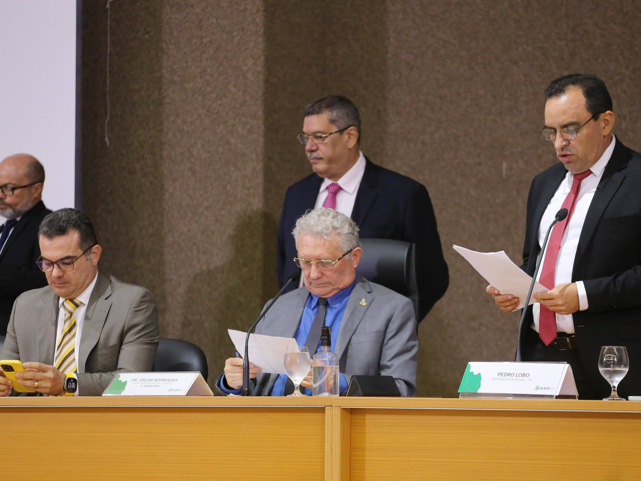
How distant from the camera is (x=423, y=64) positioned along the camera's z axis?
8113 mm

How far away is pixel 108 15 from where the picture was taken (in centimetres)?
810

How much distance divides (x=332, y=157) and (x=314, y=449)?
3.11m

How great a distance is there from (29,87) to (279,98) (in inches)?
50.0

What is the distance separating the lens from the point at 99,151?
808cm

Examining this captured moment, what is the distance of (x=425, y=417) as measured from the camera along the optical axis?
3110 mm

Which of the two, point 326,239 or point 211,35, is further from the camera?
point 211,35

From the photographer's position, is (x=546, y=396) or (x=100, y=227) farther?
(x=100, y=227)

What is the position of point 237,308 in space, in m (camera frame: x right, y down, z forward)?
(-0.42, 0.34, 7.72)

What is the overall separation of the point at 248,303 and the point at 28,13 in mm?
1791

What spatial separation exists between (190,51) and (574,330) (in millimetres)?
4043

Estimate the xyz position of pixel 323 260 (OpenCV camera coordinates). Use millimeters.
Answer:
(9, 61, 4699)

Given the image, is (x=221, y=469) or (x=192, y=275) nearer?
(x=221, y=469)

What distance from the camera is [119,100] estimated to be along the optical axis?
8.04 m

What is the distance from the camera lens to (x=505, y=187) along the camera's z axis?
7766 millimetres

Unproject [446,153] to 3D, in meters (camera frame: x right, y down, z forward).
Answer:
(0.66, -0.46, 7.98)

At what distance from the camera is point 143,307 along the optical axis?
5.15m

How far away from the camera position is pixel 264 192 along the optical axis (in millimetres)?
7674

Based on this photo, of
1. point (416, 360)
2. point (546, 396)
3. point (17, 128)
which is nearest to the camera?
point (546, 396)

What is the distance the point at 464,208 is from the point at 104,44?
82.2 inches

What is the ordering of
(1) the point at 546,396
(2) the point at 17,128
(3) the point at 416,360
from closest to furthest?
(1) the point at 546,396 < (3) the point at 416,360 < (2) the point at 17,128

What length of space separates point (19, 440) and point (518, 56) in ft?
15.6

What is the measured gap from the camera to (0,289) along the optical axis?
6.19 metres
